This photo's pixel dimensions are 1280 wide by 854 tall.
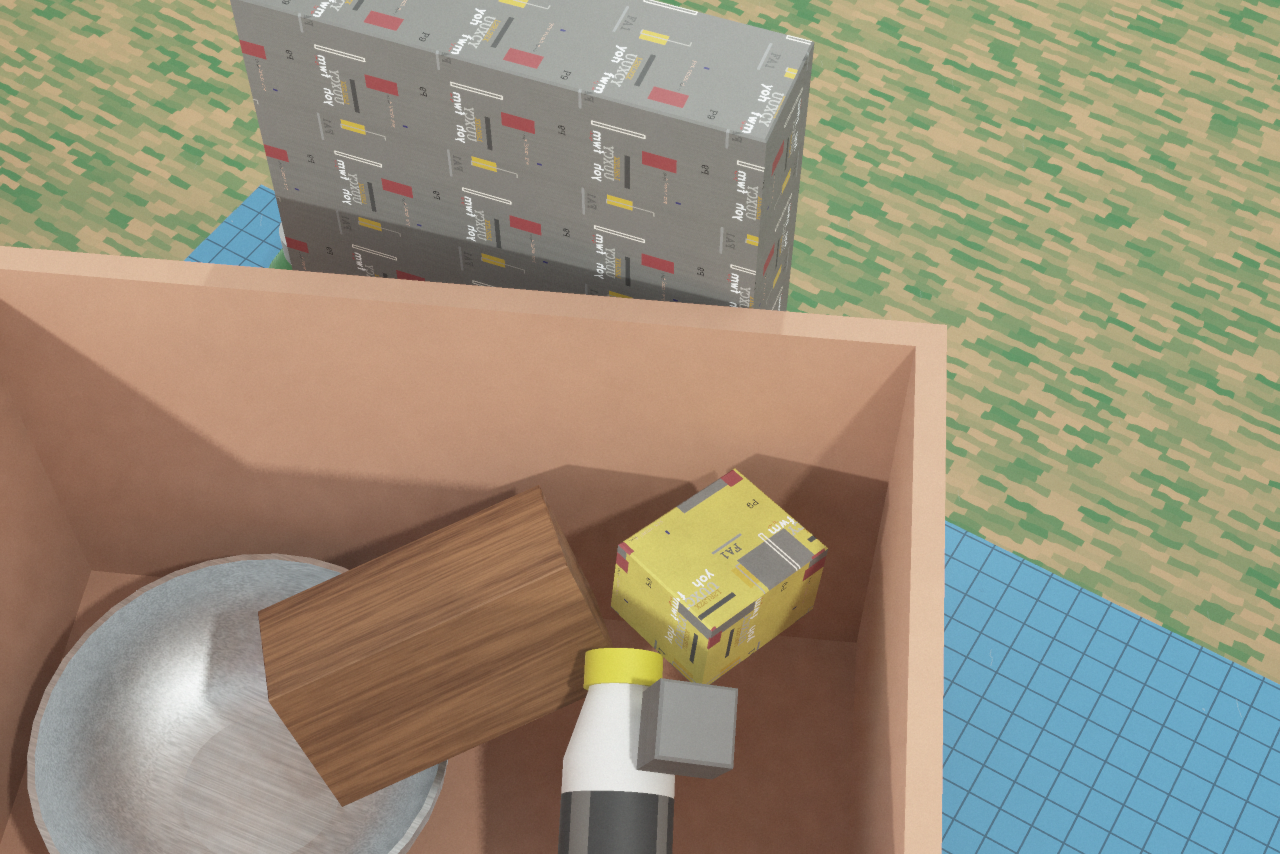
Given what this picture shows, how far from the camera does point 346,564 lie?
822mm

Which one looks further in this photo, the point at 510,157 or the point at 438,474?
the point at 438,474

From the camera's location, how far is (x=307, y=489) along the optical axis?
77.4 cm

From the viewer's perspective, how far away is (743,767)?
79.3 cm

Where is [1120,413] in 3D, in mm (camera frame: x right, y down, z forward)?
(441, -12, 1670)

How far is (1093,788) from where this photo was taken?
791 mm

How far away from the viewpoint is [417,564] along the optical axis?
0.711 meters

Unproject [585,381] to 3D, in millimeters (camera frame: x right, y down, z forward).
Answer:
(-21, -17, 692)

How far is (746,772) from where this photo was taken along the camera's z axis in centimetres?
79.2

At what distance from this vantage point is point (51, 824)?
0.728 metres

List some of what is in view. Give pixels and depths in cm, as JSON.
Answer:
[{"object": "block", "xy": [687, 729], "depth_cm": 64.4}, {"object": "bowl", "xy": [196, 732], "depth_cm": 79.7}]

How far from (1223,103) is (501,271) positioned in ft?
4.609

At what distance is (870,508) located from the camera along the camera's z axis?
741mm

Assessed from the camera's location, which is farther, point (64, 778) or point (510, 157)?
point (64, 778)

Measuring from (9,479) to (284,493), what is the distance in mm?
112

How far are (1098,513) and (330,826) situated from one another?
3.266 feet

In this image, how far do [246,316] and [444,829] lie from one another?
242 mm

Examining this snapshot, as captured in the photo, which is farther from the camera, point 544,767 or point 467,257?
point 544,767
